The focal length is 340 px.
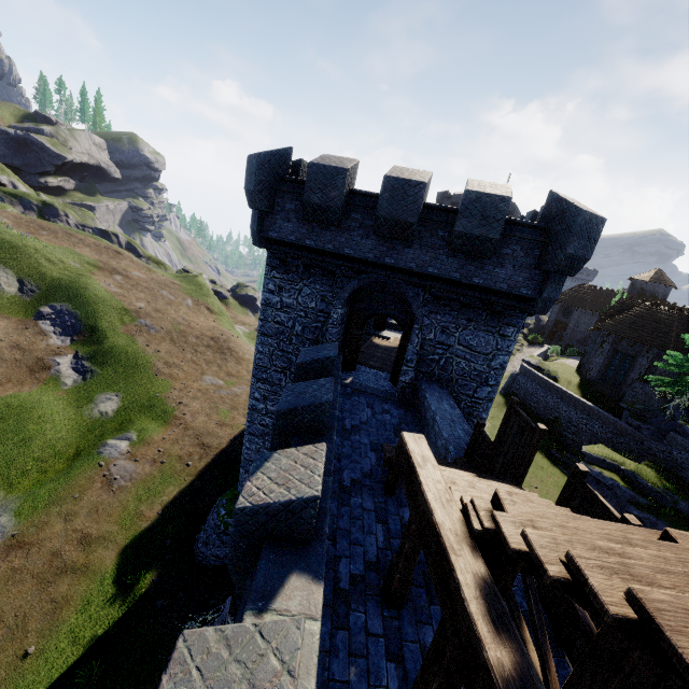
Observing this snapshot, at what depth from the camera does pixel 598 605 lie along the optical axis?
1.61 m

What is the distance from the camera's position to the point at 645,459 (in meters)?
25.7

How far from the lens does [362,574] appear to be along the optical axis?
6.27 metres

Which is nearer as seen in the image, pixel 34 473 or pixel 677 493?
pixel 34 473

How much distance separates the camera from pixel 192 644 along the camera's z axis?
11.3ft

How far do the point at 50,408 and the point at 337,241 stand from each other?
81.6 feet

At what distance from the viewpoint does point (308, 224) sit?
1231 cm

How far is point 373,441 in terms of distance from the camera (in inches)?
406

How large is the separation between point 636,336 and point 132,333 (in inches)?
1846

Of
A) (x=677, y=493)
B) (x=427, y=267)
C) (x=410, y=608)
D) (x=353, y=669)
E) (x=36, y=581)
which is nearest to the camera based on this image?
(x=353, y=669)

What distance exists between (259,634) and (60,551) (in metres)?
18.9

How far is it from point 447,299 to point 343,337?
471 centimetres

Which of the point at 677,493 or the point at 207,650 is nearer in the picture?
the point at 207,650

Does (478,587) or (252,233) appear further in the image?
(252,233)

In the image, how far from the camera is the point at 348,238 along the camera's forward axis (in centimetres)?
1205

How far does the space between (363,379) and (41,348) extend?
29959 mm

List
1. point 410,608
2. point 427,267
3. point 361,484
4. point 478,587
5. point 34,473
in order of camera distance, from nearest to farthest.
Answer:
point 478,587 < point 410,608 < point 361,484 < point 427,267 < point 34,473

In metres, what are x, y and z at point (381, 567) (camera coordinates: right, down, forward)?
(0.70, 4.18, 6.45)

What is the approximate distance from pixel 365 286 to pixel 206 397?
20.1 metres

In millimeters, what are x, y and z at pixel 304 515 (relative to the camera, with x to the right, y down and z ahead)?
(-607, 2567, 5184)

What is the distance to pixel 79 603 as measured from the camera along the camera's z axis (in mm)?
14305

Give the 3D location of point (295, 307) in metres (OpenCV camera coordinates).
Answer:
(-1.96, -1.49, 13.80)

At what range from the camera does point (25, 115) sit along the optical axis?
6906cm
